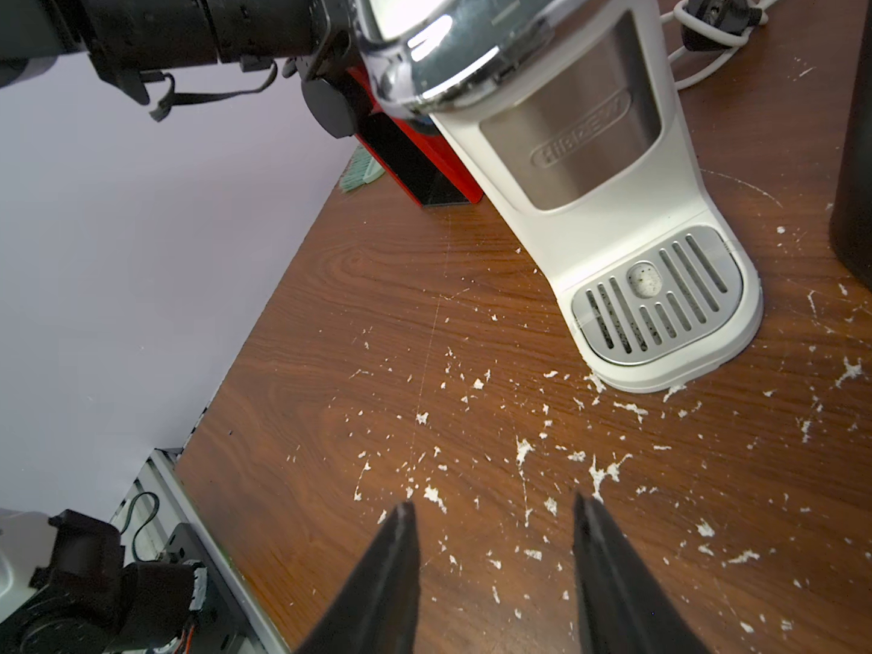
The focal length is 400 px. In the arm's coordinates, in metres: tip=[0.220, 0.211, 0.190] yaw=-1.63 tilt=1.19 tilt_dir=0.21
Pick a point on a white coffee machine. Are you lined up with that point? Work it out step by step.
White coffee machine: pixel (581, 143)
Going straight down, the gripper lands at: (669, 578)
Error right in the picture ≈ 0.035 m, ignoring height (the point only appears left of the landing spot because of the viewpoint)
Error up in the picture ≈ 0.145 m
Picture right, in the arm's axes = (cos(yaw), sin(yaw)) = (cos(-1.63), sin(-1.63)) = (-0.059, -0.998)
Picture up, in the arm's axes = (-sin(yaw), cos(yaw)) = (0.998, -0.059)
Move = error right × picture right + error up × picture up = 0.035 × (-0.059, -0.998) + 0.145 × (0.998, -0.059) = (0.143, -0.043) m
Target = tip + move = (0.220, 0.211) + (0.143, -0.043) = (0.363, 0.168) m
Length of the move = √(0.143² + (-0.043)²) = 0.149 m
Lined up (within 0.02 m)? 0.149 ≥ 0.02, so no
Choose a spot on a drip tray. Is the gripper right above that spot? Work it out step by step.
Drip tray: pixel (666, 298)
Going straight down, the gripper lands at: (669, 578)
Error right in the picture ≈ 0.040 m
Error up in the picture ≈ 0.134 m
Picture right, in the arm's axes = (cos(yaw), sin(yaw)) = (cos(-1.63), sin(-1.63)) = (-0.059, -0.998)
Picture up, in the arm's axes = (-sin(yaw), cos(yaw)) = (0.998, -0.059)
Move = error right × picture right + error up × picture up = 0.040 × (-0.059, -0.998) + 0.134 × (0.998, -0.059) = (0.131, -0.048) m
Target = tip + move = (0.220, 0.211) + (0.131, -0.048) = (0.351, 0.163) m
Length of the move = √(0.131² + (-0.048)²) = 0.140 m
Lined up (within 0.02 m)? 0.140 ≥ 0.02, so no
